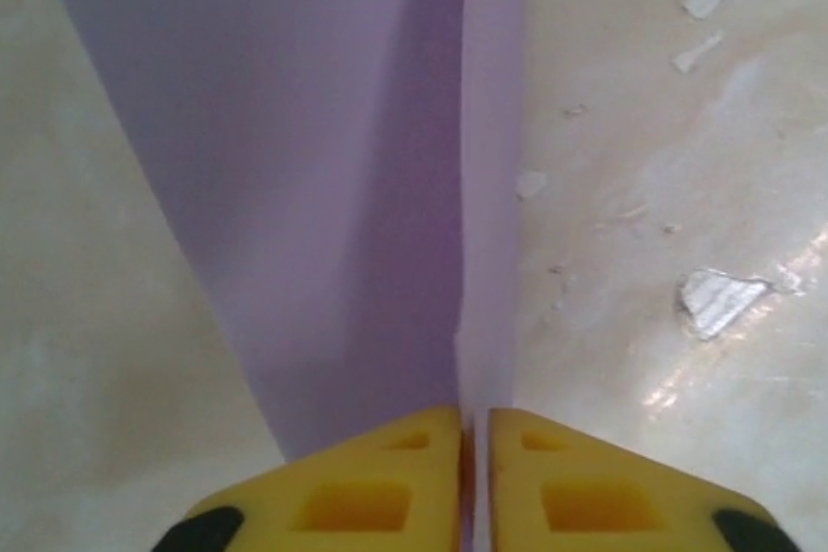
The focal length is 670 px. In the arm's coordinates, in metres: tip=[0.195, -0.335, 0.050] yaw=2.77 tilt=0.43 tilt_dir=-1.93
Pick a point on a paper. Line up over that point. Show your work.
Paper: at (295, 7)
Where the gripper would land: (477, 372)
Gap right in the image ≈ -0.036 m
Gap up in the image ≈ 0.070 m
Image right, in the arm's axes = (cos(yaw), sin(yaw)) = (cos(2.77), sin(2.77)) = (-0.932, 0.363)
Image up, in the arm's axes = (-sin(yaw), cos(yaw)) = (-0.363, -0.932)
Move = gap right · image right + gap up · image up = -0.036 · (-0.932, 0.363) + 0.070 · (-0.363, -0.932) = (0.008, -0.078) m
Goal = tip + move = (0.195, -0.335) + (0.008, -0.078) = (0.203, -0.413) m
Distance to move = √(0.008² + (-0.078)²) = 0.078 m
Lined up already (within 0.02 m)? 0.078 ≥ 0.02, so no
